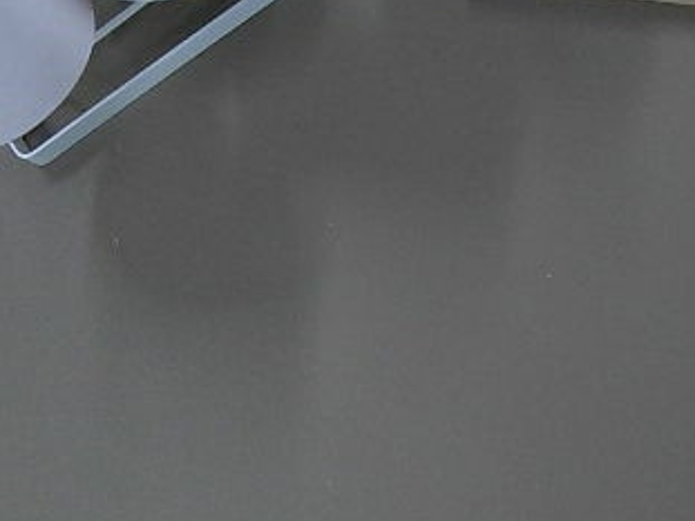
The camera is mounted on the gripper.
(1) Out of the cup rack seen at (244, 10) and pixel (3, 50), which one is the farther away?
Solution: the cup rack seen at (244, 10)
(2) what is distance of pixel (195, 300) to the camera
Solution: about 423 mm
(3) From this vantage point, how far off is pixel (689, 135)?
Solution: about 393 mm
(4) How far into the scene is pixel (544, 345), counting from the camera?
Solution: about 393 mm
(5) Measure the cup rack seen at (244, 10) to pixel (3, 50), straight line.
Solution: about 130 mm
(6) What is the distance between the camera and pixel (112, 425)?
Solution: about 423 mm
